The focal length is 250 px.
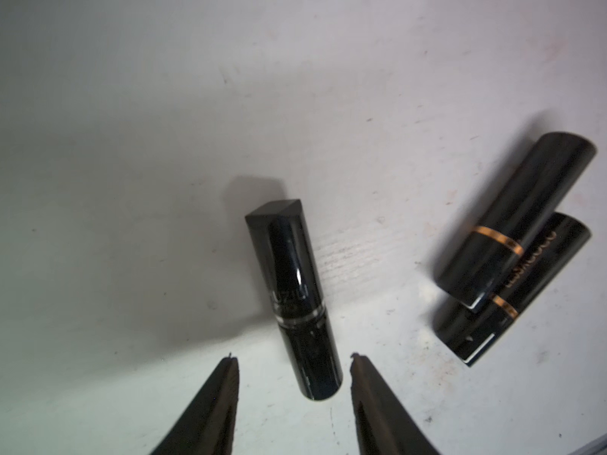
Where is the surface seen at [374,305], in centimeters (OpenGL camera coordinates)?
(3.3, -3.4, -12.2)

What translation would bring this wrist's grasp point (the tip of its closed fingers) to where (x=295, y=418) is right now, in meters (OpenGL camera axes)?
(-0.002, -0.041, -0.034)

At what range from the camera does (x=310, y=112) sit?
0.091 m

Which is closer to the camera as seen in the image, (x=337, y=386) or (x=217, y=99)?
(x=217, y=99)

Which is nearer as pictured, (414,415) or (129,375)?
(129,375)

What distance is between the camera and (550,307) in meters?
0.154

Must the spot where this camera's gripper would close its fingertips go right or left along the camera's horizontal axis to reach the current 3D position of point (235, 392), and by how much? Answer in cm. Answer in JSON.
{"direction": "left", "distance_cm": 2.2}

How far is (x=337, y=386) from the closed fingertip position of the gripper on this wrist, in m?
0.023

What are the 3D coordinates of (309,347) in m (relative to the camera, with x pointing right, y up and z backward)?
(0.002, -0.042, -0.097)

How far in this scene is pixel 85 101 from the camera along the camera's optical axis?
0.075 meters

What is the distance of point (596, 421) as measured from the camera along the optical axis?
0.666 feet

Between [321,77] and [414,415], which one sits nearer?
[321,77]

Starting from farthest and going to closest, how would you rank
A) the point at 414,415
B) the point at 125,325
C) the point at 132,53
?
the point at 414,415 → the point at 125,325 → the point at 132,53

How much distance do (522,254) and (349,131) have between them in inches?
3.83

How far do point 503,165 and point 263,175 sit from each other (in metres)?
0.109

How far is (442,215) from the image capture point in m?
0.117

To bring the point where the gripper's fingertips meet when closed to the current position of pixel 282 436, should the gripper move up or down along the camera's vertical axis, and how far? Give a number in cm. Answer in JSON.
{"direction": "down", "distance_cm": 5.0}

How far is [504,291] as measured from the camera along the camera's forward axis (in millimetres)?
119

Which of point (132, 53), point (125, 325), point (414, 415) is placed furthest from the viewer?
point (414, 415)

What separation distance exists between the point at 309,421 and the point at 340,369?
0.046 meters

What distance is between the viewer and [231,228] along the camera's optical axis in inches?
3.76

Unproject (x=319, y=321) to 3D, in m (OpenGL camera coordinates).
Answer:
(0.006, -0.033, -0.095)

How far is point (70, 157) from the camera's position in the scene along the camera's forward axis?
7.7 centimetres

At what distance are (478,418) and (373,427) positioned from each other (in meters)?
0.143

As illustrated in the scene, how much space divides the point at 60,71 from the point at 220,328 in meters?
0.096

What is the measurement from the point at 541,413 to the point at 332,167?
0.225 meters

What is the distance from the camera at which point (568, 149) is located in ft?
0.340
